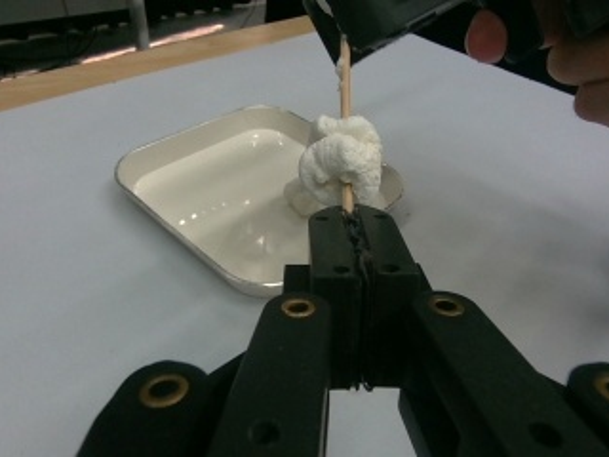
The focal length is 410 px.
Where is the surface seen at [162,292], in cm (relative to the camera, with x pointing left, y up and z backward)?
(7.6, -3.4, -22.1)

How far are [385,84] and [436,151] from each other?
0.414 ft

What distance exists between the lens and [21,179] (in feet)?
0.90

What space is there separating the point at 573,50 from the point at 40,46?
221.3 centimetres

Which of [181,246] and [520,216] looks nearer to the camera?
[181,246]

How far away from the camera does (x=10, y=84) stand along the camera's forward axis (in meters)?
0.39

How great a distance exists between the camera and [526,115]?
430 mm

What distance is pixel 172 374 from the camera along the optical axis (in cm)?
6.0

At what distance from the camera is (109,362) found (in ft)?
0.62

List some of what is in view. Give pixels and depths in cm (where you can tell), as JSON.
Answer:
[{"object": "thin wooden skewer", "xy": [343, 71]}, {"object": "white marshmallow", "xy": [339, 166], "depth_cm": 12.3}]

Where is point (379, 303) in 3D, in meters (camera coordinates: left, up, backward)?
(-0.014, -0.014, -0.079)

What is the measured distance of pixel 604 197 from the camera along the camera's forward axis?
336 mm

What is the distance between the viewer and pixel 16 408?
0.17m

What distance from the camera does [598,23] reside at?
0.13m

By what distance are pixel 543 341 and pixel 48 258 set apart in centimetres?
27.8

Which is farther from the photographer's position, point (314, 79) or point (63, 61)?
point (63, 61)

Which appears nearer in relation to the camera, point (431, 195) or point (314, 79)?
point (431, 195)

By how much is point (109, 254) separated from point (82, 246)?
0.055 ft
